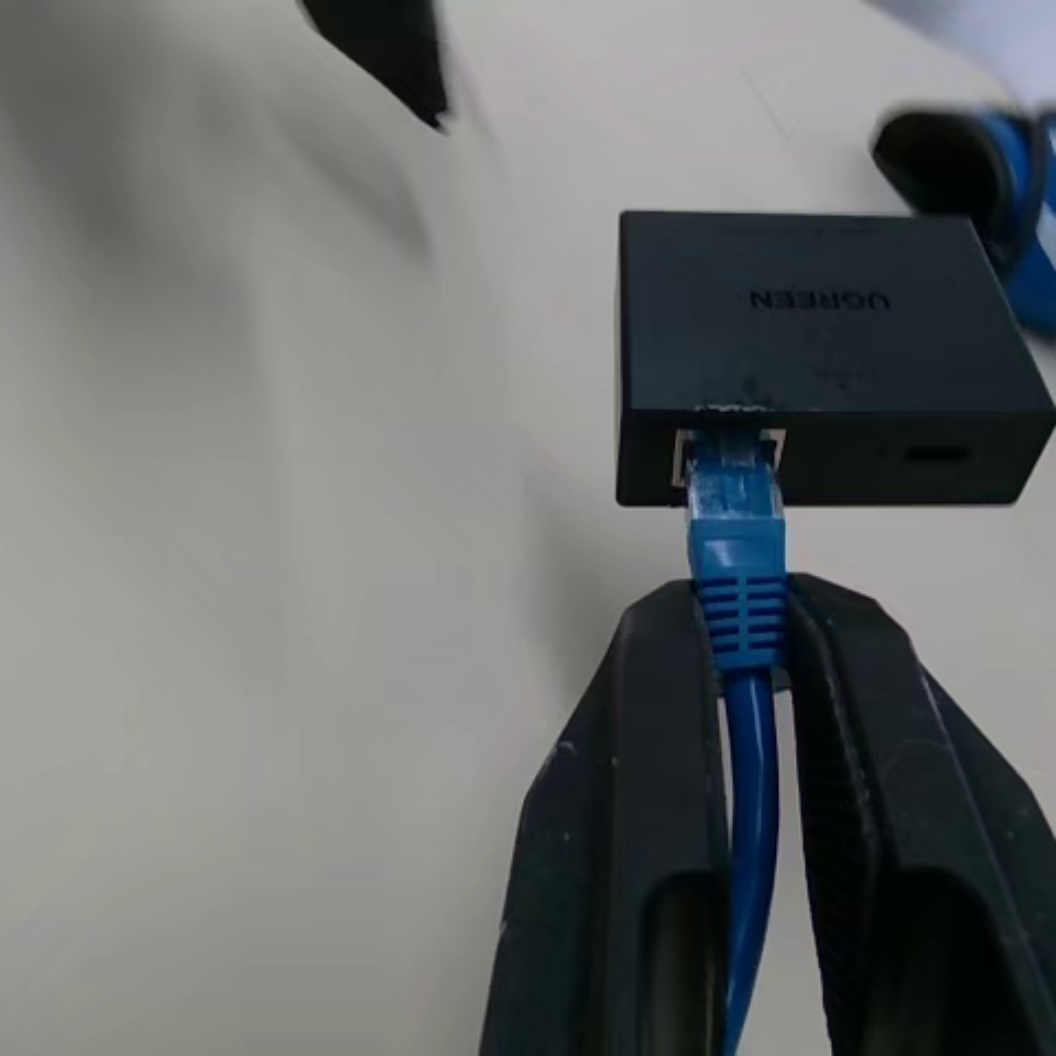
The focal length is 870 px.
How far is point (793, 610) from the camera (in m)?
0.09
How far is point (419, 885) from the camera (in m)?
0.13
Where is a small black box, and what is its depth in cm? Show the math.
Position in the image: (856, 335)
Opposite edges: (618, 358), (1032, 362)
Span in the image = sqrt((1032 - 618)**2 + (362 - 358)**2) = 414 px
Physical span ~ 5.3 cm
Distance = focal length * physical span / span in the image = 870 * 5.3 / 414 = 11.1 cm
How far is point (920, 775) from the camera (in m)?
0.06
